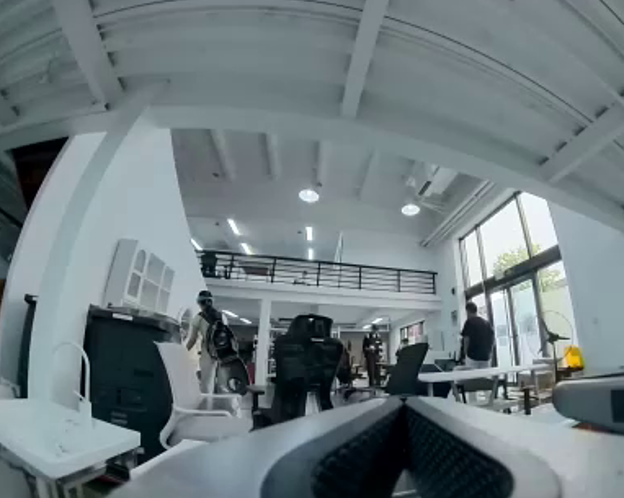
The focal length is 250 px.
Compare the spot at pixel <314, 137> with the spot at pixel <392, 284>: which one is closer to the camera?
The spot at pixel <314, 137>
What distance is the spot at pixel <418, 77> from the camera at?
1.32 m
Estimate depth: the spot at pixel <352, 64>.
1.24 m
